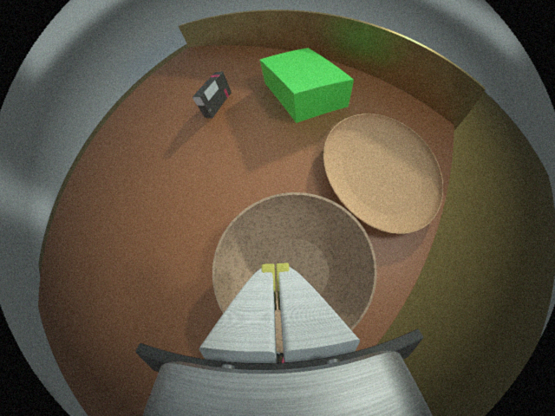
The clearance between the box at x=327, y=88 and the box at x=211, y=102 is 0.086 meters.
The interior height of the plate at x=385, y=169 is 0.024 meters.
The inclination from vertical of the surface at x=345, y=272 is 38°.
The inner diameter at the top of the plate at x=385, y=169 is 0.220 meters.
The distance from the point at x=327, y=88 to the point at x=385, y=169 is 0.171 meters.
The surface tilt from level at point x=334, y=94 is 90°.
